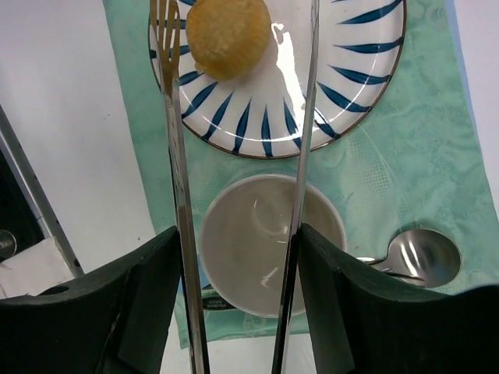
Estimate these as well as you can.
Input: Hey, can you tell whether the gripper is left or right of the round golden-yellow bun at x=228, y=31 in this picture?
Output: Right.
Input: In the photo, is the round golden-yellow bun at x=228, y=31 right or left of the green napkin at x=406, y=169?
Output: Left.
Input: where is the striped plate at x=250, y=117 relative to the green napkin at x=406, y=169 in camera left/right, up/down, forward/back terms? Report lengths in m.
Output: Left by 0.123 meters / up by 0.045 meters / forward by 0.015 meters.
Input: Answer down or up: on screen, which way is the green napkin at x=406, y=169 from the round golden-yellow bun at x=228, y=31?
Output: Down.
